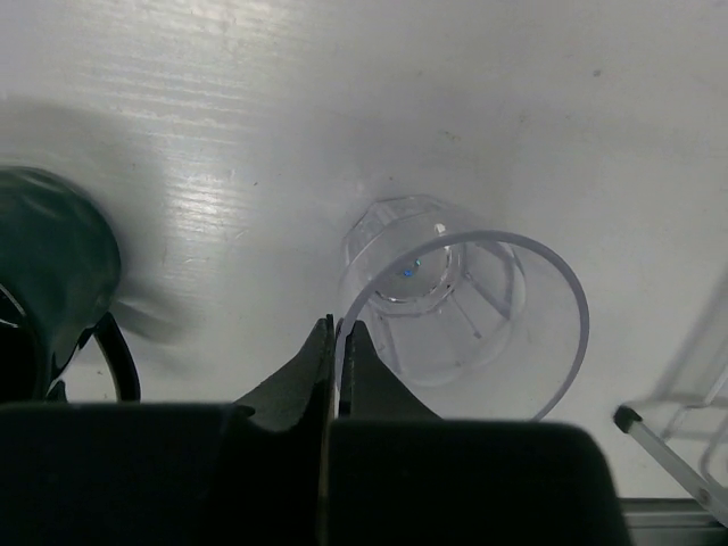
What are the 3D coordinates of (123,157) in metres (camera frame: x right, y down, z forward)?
(-0.106, -0.053, 0.196)

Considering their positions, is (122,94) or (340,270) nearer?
(122,94)

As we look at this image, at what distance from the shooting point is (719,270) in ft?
0.887

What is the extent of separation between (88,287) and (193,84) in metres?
0.094

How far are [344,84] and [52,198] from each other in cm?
13.0

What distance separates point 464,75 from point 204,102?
0.386 ft

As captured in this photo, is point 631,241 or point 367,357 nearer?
point 367,357

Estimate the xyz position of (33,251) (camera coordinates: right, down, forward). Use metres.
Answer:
(-0.108, -0.008, 0.145)

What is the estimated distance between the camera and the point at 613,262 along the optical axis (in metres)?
0.257

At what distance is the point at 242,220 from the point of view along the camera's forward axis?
21.5cm

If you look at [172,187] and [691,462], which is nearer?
[172,187]

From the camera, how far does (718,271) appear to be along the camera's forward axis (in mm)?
271

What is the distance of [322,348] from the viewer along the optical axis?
0.113 metres

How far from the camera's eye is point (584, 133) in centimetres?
22.4

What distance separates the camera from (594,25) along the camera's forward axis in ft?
0.669

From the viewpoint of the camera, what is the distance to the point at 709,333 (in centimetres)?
29.0

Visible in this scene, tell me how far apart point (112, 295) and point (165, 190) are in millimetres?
54

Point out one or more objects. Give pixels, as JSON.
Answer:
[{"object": "rack", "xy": [671, 449]}, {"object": "clear glass tumbler", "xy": [455, 300]}]
